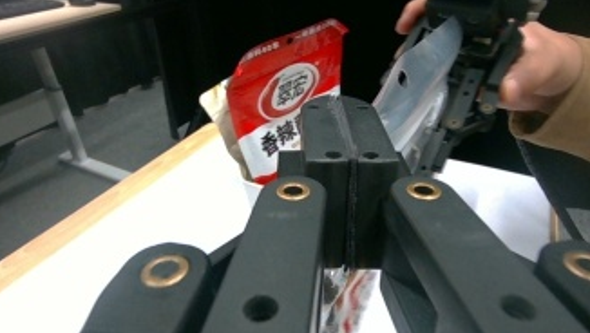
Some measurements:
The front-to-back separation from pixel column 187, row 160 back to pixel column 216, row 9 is twenty-eight inches.
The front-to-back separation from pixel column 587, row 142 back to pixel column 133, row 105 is eighty-four inches.
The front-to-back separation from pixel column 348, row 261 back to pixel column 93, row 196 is sixty-three inches.
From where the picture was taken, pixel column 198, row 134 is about twenty-nine inches away.
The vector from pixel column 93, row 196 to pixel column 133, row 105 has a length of thirty-seven inches.
